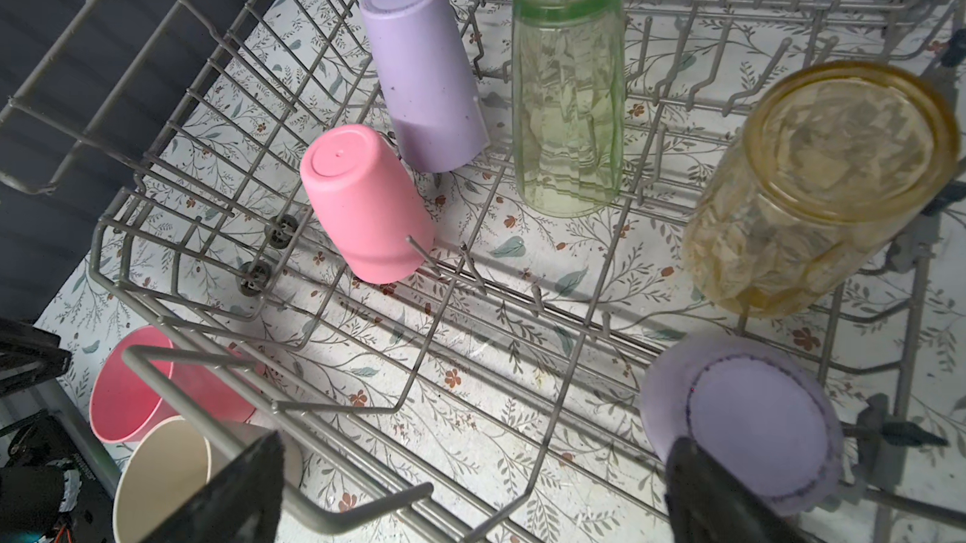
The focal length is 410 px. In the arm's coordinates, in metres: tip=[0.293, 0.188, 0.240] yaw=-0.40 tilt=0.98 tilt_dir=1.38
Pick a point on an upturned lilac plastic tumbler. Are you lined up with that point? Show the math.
Upturned lilac plastic tumbler: pixel (746, 425)
Spot straight below the gripper: (569, 460)
Error right in the image ≈ 0.075 m
Error up in the image ≈ 0.010 m
Image right, in the arm's axes = (cos(yaw), sin(yaw)) = (cos(-0.40), sin(-0.40)) = (0.921, -0.389)
Image up, in the arm's axes = (-sin(yaw), cos(yaw)) = (0.389, 0.921)
Move = error right · image right + error up · image up = 0.075 · (0.921, -0.389) + 0.010 · (0.389, 0.921) = (0.073, -0.020) m
Target = tip + move = (0.293, 0.188) + (0.073, -0.020) = (0.366, 0.168) m
Length of the move = √(0.073² + (-0.020)²) = 0.076 m
Lined up (within 0.02 m)? 0.076 ≥ 0.02, so no
